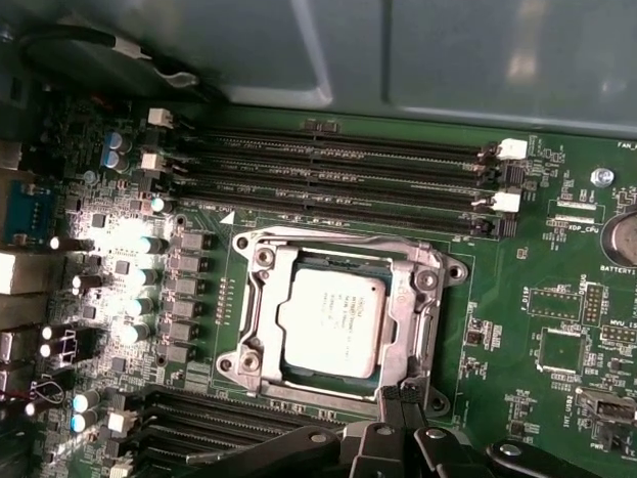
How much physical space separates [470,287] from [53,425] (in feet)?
0.679

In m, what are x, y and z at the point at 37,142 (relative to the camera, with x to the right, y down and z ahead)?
(-0.137, -0.047, 0.195)

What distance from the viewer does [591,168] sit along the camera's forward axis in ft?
0.538

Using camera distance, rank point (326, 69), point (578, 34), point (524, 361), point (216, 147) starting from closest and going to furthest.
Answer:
point (578, 34)
point (326, 69)
point (524, 361)
point (216, 147)

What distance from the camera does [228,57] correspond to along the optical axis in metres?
0.155

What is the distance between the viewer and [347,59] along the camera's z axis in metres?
0.134

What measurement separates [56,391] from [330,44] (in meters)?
0.192

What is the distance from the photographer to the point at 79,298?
196mm

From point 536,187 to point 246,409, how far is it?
0.511ft

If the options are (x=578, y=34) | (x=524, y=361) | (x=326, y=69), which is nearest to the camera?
(x=578, y=34)

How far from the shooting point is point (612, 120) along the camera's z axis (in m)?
0.152

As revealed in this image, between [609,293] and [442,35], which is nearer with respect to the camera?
[442,35]

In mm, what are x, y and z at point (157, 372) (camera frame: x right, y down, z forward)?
(-75, 62, 188)

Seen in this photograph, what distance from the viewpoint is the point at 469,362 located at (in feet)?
0.547

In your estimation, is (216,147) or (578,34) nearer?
(578,34)

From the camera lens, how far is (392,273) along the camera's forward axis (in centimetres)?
17.0

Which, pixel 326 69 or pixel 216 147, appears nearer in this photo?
pixel 326 69

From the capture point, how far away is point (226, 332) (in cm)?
18.3

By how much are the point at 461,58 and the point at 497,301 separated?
9.6cm

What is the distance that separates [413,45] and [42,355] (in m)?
0.202

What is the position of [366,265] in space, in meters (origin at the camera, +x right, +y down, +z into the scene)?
(0.020, 0.011, 0.173)

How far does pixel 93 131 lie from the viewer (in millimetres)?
200

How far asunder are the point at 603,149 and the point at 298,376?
0.517 ft
